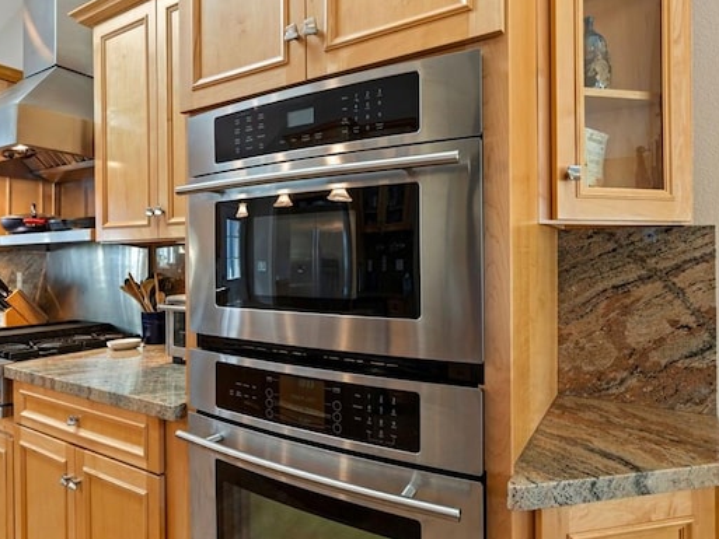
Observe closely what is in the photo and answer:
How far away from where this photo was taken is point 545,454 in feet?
3.44

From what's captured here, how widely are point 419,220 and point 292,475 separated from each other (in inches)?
24.7

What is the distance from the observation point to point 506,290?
91 cm

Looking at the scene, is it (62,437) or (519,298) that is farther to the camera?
(62,437)

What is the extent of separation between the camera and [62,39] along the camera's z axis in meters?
2.34

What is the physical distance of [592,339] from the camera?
4.79ft

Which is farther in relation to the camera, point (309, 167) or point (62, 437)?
point (62, 437)

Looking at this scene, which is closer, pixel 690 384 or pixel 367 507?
pixel 367 507

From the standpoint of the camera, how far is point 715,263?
52.7 inches

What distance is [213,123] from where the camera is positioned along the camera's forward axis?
4.17 ft

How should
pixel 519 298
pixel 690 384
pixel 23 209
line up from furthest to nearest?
pixel 23 209 → pixel 690 384 → pixel 519 298

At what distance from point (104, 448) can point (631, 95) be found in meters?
1.70

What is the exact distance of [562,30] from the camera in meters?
1.13

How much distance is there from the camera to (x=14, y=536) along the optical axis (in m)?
1.81

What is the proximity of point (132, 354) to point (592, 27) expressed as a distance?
1879 mm

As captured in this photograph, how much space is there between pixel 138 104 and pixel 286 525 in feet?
5.10

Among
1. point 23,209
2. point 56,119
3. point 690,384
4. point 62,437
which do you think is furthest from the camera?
point 23,209

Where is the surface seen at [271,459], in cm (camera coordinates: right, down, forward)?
(-20, 44, 119)

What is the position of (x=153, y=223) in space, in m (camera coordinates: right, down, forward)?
(-0.76, -0.17, 1.87)

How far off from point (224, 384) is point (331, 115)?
0.70 meters

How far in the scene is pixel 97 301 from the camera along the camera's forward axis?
2636 mm

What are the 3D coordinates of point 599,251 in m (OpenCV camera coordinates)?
(0.65, -0.05, 1.45)

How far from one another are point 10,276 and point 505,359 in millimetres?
3430
